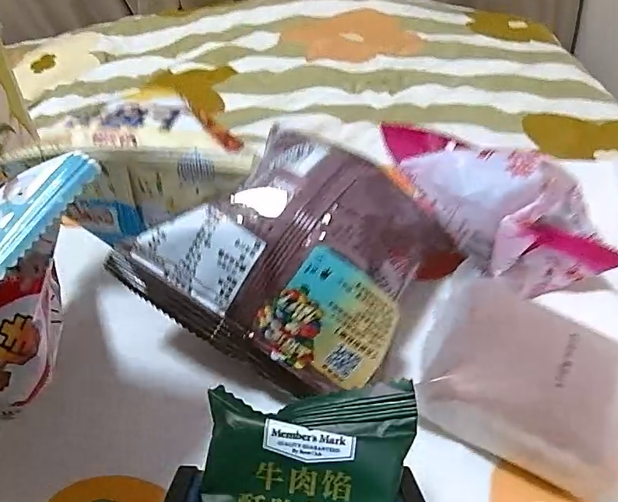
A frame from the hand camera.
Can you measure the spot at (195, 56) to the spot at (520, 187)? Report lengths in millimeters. Roughly 899 mm in a straight line.
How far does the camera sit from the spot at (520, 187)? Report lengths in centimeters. Depth: 21.1 cm.
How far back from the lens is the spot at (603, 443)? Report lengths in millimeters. Its depth is about 150 mm.
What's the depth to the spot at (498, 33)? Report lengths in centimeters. About 100.1 cm.
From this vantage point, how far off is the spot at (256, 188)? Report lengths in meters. That's 0.191 m.
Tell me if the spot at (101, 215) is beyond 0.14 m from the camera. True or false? True
